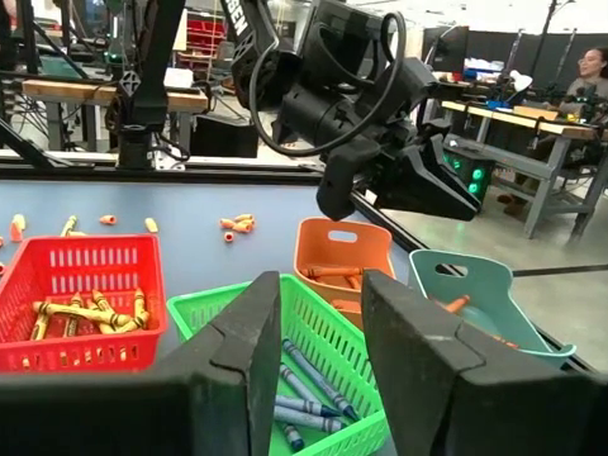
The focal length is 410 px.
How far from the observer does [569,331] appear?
2.25 meters

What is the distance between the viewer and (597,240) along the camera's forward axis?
370.9cm

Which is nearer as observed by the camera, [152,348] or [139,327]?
[152,348]

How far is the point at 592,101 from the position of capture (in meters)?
3.44

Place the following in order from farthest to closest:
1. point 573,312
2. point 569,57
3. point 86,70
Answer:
1. point 569,57
2. point 573,312
3. point 86,70

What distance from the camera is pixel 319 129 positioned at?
15.13 inches

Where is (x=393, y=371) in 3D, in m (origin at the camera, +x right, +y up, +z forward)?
(0.018, -0.029, 0.084)

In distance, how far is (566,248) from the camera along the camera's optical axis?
134.75 inches

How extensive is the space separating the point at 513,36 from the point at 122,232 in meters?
5.16

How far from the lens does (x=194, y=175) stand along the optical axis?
0.73 m

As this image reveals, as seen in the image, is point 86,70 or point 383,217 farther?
point 86,70

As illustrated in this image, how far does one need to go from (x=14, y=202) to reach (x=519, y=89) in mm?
4007

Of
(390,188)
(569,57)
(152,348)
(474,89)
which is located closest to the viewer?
(152,348)

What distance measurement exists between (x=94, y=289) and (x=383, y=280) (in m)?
0.35

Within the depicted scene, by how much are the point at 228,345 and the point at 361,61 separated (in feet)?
1.16

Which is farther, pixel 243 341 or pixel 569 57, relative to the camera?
pixel 569 57

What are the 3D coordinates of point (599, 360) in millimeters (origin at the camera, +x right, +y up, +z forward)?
(1414, -635, 2039)

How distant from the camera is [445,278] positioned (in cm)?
44.2

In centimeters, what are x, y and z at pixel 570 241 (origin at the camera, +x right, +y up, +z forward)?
(224.8, -11.3, 359.0)

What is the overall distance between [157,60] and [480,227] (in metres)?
3.52

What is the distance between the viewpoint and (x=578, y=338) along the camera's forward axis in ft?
7.21

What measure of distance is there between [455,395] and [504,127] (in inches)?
164.82

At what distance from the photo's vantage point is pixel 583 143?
3.58 meters
